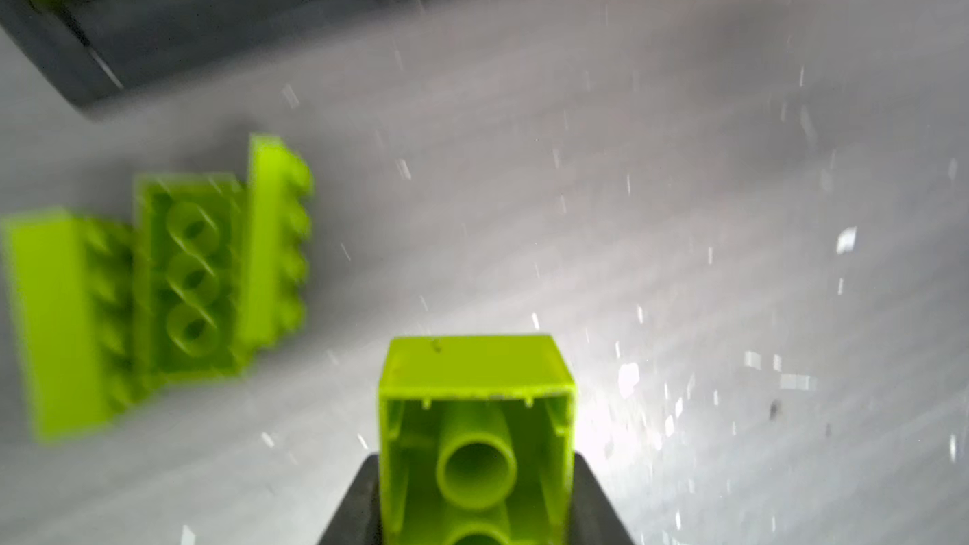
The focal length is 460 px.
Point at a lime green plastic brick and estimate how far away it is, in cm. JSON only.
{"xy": [475, 398], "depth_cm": 6.9}
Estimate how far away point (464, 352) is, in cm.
7.9
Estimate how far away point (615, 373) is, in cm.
20.7
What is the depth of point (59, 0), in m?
0.141
